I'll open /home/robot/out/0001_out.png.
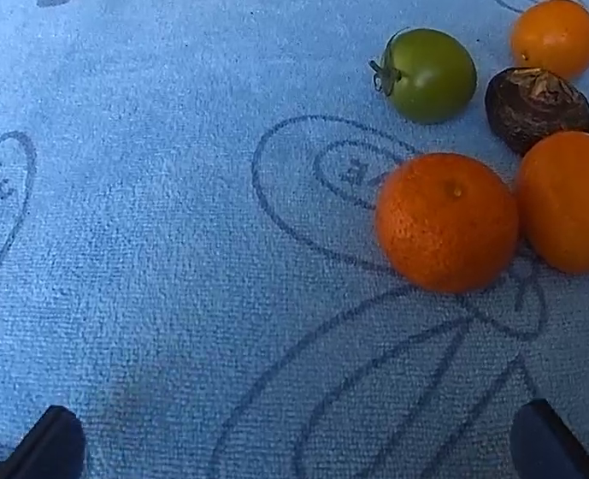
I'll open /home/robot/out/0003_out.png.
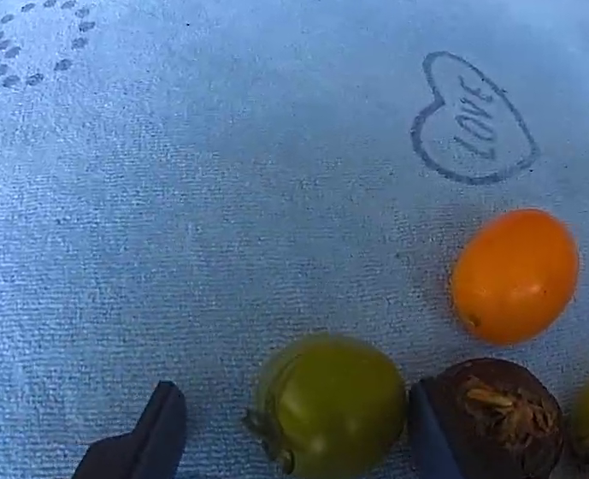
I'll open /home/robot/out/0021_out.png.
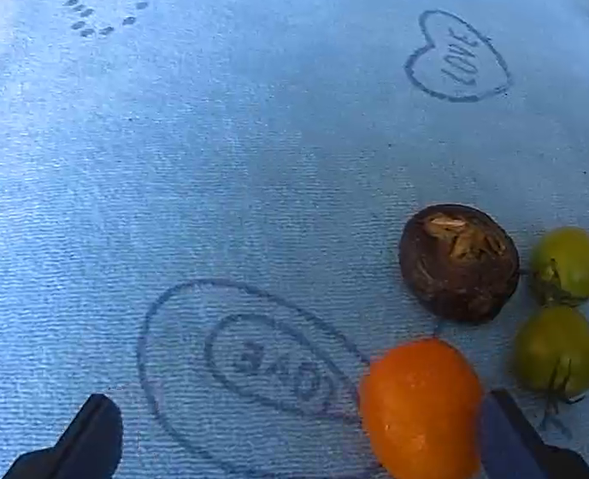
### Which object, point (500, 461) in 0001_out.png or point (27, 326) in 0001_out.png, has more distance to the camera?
Point (27, 326) in 0001_out.png is the more distant one.

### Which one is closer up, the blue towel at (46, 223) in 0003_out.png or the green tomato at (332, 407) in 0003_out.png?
The green tomato.

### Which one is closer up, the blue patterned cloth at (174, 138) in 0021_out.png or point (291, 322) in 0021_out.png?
Point (291, 322) in 0021_out.png is closer.

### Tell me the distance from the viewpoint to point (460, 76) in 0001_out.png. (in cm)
Estimated at 17.0 cm.

